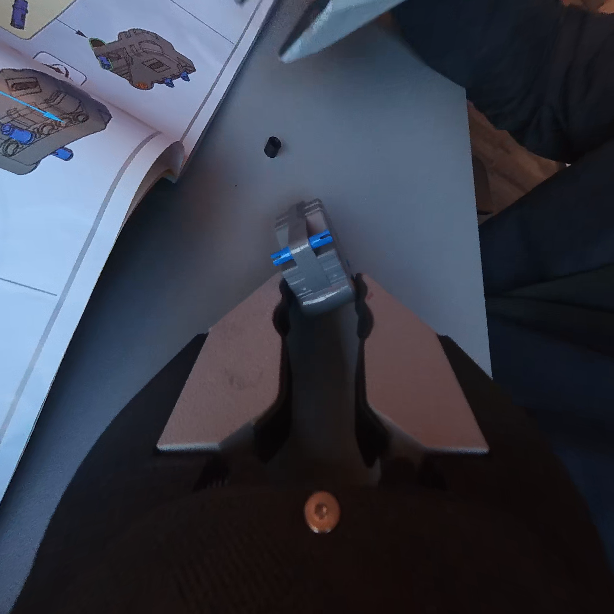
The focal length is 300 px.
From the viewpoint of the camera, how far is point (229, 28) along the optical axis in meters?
0.17

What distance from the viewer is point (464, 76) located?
0.894 feet

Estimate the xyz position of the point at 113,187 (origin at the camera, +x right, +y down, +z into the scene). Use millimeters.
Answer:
(-56, -35, 91)

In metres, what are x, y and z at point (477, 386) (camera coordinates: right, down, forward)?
(0.044, 0.021, 0.075)

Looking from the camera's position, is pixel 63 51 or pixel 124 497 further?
pixel 63 51

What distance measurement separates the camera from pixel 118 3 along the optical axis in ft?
0.48

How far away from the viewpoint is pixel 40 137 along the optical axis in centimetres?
8.7

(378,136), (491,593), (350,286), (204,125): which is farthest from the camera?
(378,136)

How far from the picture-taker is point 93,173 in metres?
0.09

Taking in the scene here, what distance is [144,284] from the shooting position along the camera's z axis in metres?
0.13

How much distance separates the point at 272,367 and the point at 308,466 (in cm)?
7.9

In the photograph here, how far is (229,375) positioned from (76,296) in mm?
50

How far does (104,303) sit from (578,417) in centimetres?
28.6

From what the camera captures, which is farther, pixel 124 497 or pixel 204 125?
pixel 204 125

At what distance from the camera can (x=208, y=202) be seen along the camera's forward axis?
0.480 feet

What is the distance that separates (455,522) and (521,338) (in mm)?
243

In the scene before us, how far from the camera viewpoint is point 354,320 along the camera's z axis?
168 millimetres

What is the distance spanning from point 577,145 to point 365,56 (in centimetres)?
23.5

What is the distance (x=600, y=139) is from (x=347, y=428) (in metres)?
0.36

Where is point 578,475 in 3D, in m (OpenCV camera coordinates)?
(0.181, 0.112, 0.190)

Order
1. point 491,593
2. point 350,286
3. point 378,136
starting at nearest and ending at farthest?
point 491,593 < point 350,286 < point 378,136

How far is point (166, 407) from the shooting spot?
2.91 inches

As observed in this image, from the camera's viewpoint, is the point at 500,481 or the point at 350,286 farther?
the point at 350,286
